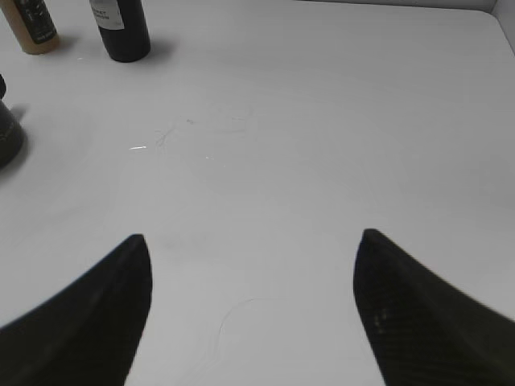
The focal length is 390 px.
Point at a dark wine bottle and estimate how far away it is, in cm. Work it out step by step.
Position in the image: (121, 19)
Edge pixels: (101, 33), (144, 22)
Apparent size = √((144 − 101)² + (33 − 22)²) = 44 px
Actual size ≈ 5.6 cm
Distance from the camera = focal length × actual size / apparent size = 390 × 5.6 / 44 = 49.6 cm
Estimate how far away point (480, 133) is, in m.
0.441
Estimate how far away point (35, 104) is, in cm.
47.6
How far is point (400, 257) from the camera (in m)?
0.100
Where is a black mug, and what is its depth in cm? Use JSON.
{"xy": [11, 134], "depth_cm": 41.0}
